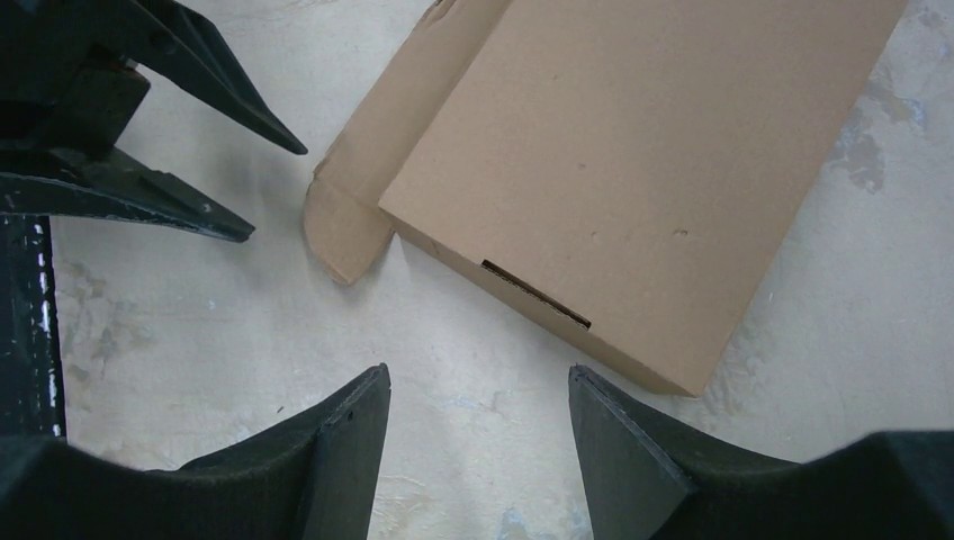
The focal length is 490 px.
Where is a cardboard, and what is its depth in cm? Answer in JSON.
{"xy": [584, 143], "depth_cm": 24.6}
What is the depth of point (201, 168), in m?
0.314
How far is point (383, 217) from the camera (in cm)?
29.2
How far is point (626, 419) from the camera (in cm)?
9.6
